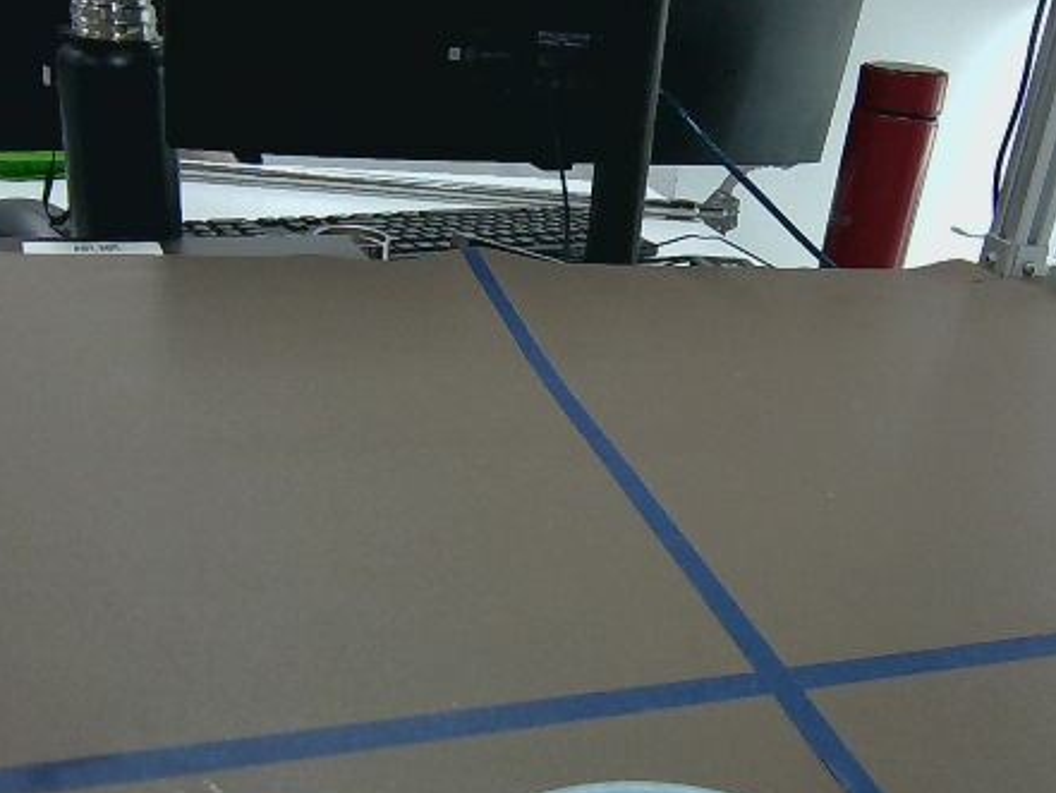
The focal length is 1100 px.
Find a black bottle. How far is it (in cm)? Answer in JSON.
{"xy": [123, 171], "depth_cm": 69.3}
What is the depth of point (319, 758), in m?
0.267
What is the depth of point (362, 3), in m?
0.668
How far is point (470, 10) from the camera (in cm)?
69.7
